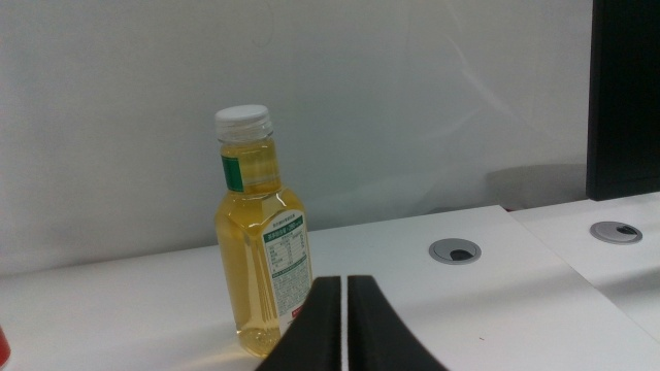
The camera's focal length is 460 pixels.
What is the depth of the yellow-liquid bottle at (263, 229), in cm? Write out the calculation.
Actual size ≈ 6.8 cm
Edge pixels: (217, 235), (306, 225)
Apparent size = √((306 − 217)² + (235 − 225)²) = 90 px
Depth = focal length × actual size / apparent size = 460 × 6.8 / 90 = 34.8 cm
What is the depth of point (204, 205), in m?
0.582
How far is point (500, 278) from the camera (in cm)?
45.9
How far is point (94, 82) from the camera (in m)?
0.506
